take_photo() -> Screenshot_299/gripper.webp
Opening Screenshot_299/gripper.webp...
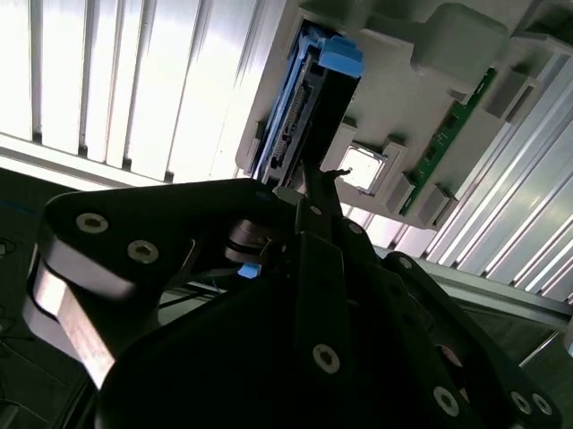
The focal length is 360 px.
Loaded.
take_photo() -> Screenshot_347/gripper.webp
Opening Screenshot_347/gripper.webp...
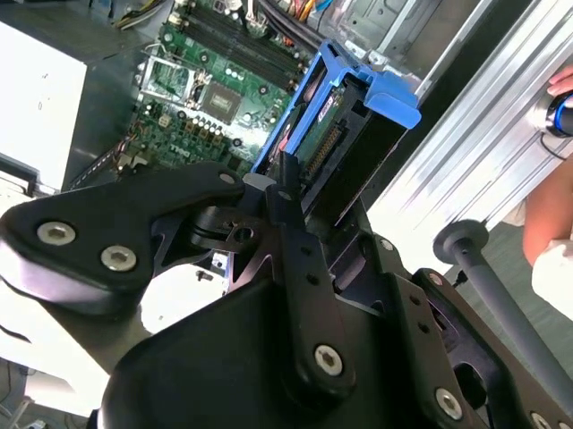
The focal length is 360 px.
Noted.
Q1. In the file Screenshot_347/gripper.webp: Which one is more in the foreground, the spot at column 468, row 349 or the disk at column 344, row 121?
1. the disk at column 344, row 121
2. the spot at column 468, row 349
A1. 2

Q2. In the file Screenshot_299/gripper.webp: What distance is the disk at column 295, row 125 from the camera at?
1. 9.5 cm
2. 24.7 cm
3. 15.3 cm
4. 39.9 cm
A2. 3

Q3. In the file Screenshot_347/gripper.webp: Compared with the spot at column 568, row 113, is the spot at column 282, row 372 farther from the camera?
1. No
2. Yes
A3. 1

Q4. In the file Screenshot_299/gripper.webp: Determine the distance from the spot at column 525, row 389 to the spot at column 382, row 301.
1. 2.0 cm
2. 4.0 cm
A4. 2

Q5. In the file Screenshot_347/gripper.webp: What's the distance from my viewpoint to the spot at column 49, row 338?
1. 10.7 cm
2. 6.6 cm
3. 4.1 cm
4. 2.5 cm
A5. 2

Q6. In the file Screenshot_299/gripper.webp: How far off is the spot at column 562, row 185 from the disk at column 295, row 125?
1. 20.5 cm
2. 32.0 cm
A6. 2

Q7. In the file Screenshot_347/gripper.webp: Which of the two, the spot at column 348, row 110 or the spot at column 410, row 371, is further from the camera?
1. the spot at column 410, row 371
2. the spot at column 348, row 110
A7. 2

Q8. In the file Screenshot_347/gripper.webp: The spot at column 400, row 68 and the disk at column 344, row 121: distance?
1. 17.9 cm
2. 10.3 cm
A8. 1

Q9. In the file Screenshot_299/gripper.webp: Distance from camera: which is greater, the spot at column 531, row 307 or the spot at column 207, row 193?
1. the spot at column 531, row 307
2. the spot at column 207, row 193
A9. 1

